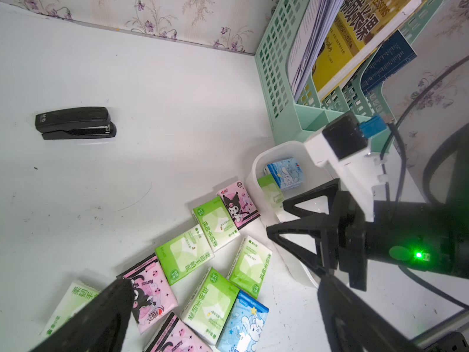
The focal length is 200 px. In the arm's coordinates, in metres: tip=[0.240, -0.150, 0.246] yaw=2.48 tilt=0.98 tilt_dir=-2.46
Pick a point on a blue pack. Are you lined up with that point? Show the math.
Blue pack: at (241, 333)
Going straight down, the gripper lands at: (177, 283)
Error right in the image ≈ 0.092 m
Error up in the image ≈ -0.058 m
Image right, in the arm's axes = (cos(yaw), sin(yaw)) = (cos(2.48), sin(2.48)) = (-0.789, 0.614)
Image up, in the arm's axes = (-sin(yaw), cos(yaw)) = (-0.614, -0.789)
Move = error right × image right + error up × image up = 0.092 × (-0.789, 0.614) + (-0.058) × (-0.614, -0.789) = (-0.037, 0.102) m
Goal = tip + move = (0.240, -0.150) + (-0.037, 0.102) = (0.203, -0.048) m
Length of the move = √((-0.037)² + 0.102²) = 0.109 m
Lined up (within 0.02 m)? 0.109 ≥ 0.02, so no
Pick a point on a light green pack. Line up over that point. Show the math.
Light green pack: at (208, 307)
Going straight down, the gripper lands at: (177, 283)
Error right in the image ≈ 0.044 m
Error up in the image ≈ -0.028 m
Image right, in the arm's axes = (cos(yaw), sin(yaw)) = (cos(2.48), sin(2.48)) = (-0.789, 0.614)
Image up, in the arm's axes = (-sin(yaw), cos(yaw)) = (-0.614, -0.789)
Move = error right × image right + error up × image up = 0.044 × (-0.789, 0.614) + (-0.028) × (-0.614, -0.789) = (-0.018, 0.049) m
Goal = tip + move = (0.240, -0.150) + (-0.018, 0.049) = (0.222, -0.101) m
Length of the move = √((-0.018)² + 0.049²) = 0.052 m
Lined up before the move (within 0.02 m)? 0.052 ≥ 0.02, so no
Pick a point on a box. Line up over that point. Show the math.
Box: at (212, 215)
Going straight down, the gripper lands at: (177, 283)
Error right in the image ≈ 0.045 m
Error up in the image ≈ 0.092 m
Image right, in the arm's axes = (cos(yaw), sin(yaw)) = (cos(2.48), sin(2.48)) = (-0.789, 0.614)
Image up, in the arm's axes = (-sin(yaw), cos(yaw)) = (-0.614, -0.789)
Move = error right × image right + error up × image up = 0.045 × (-0.789, 0.614) + 0.092 × (-0.614, -0.789) = (-0.092, -0.045) m
Goal = tip + move = (0.240, -0.150) + (-0.092, -0.045) = (0.148, -0.195) m
Length of the move = √((-0.092)² + (-0.045)²) = 0.102 m
Lined up before the move (within 0.02 m)? 0.102 ≥ 0.02, so no
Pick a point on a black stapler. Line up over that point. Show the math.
Black stapler: at (77, 122)
Going straight down, the gripper lands at: (177, 283)
Error right in the image ≈ -0.180 m
Error up in the image ≈ 0.211 m
Image right, in the arm's axes = (cos(yaw), sin(yaw)) = (cos(2.48), sin(2.48)) = (-0.789, 0.614)
Image up, in the arm's axes = (-sin(yaw), cos(yaw)) = (-0.614, -0.789)
Move = error right × image right + error up × image up = -0.180 × (-0.789, 0.614) + 0.211 × (-0.614, -0.789) = (0.012, -0.277) m
Goal = tip + move = (0.240, -0.150) + (0.012, -0.277) = (0.252, -0.427) m
Length of the move = √(0.012² + (-0.277)²) = 0.277 m
Lined up before the move (within 0.02 m)? 0.277 ≥ 0.02, so no
